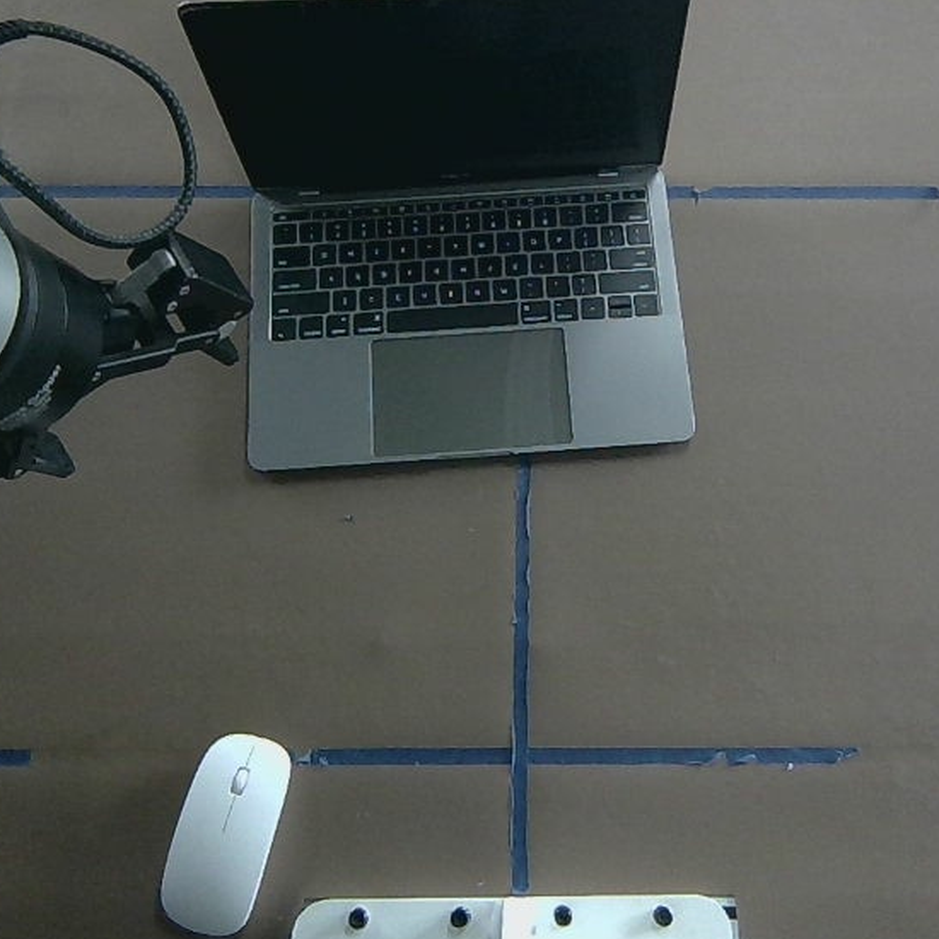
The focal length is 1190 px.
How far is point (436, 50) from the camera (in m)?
0.95
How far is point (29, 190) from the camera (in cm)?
39.1
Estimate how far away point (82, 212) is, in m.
0.89
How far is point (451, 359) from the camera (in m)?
0.84
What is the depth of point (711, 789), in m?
0.75
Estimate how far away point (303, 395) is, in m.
0.83
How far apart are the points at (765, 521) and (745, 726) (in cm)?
13.4
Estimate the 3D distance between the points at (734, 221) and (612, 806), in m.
0.42
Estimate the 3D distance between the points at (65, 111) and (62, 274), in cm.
55.5
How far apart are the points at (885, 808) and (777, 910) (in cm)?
9.2
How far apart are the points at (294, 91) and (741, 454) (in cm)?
44.3
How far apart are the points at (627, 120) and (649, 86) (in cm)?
3.9
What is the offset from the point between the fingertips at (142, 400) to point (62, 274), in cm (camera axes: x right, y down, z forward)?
1.9, -5.3, -13.8
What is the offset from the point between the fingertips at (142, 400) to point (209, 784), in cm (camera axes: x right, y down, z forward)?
-1.6, 24.4, 16.5
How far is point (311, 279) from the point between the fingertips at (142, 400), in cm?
30.5
